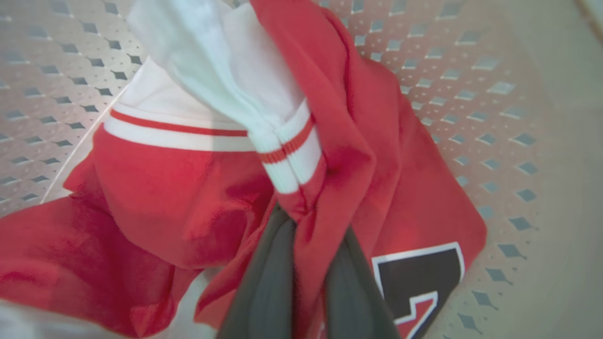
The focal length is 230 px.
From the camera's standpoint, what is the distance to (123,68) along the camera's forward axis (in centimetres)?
12.3

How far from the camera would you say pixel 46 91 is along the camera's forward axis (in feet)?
0.333
